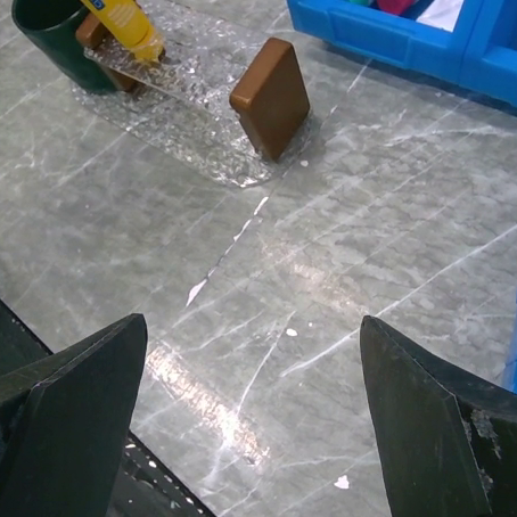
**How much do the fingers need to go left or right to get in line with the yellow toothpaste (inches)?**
Left: 4.0 in

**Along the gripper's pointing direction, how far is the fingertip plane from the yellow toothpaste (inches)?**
11.6 in

